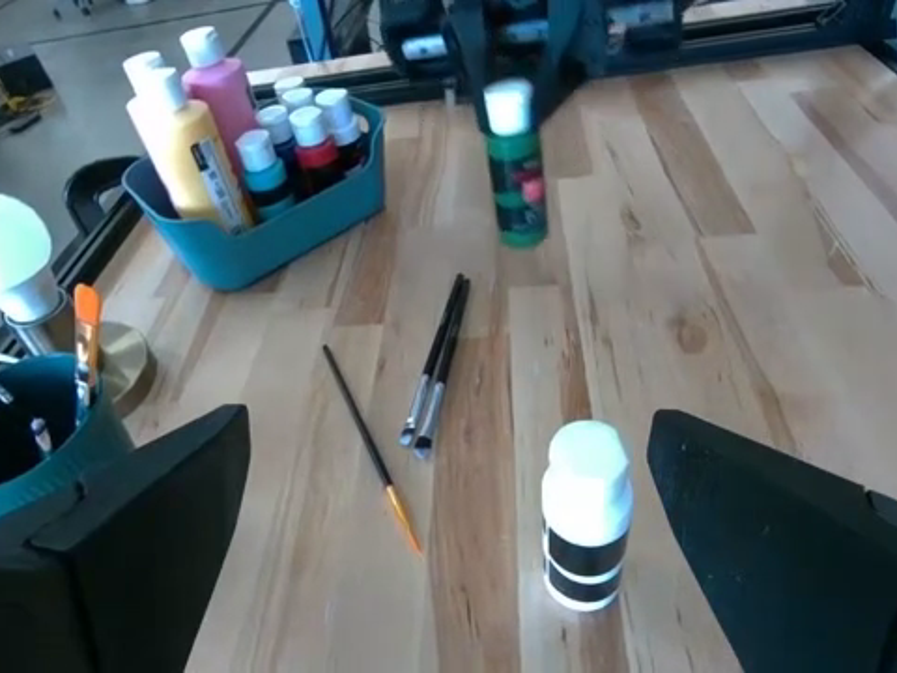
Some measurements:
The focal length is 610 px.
lens-to-white-capped bottle seen at (587, 494) distance: 21.1 centimeters
the white-capped bottle seen at (587, 494) width across: 3.1 centimeters
the green bottle seen at (512, 141) len: 10.3 centimeters
the green bottle seen at (512, 141) grasp width: 3.0 centimeters
